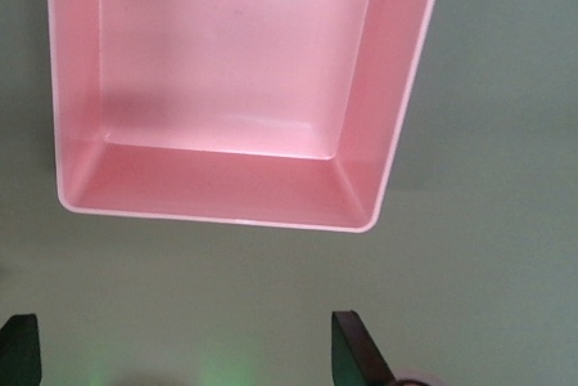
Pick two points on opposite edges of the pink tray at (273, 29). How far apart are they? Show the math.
Real size: about 24.2 cm
Edge pixels: (50, 29), (424, 29)
Size in pixels = 424 - 50 = 374 px
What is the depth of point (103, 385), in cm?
60.2
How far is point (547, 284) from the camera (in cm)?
53.2
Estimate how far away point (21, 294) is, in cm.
54.0
